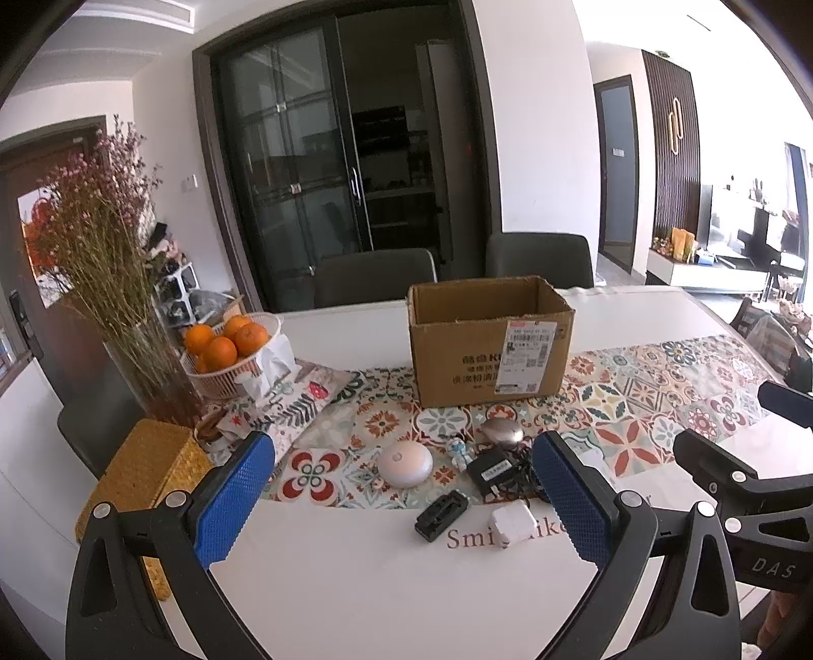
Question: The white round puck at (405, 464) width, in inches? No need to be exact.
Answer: 3

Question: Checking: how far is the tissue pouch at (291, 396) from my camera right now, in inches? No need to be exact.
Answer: 19

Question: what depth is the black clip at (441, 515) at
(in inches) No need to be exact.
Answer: 12

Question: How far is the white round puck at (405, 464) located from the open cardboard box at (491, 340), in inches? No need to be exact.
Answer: 8

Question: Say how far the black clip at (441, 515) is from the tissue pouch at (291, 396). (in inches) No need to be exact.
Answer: 12

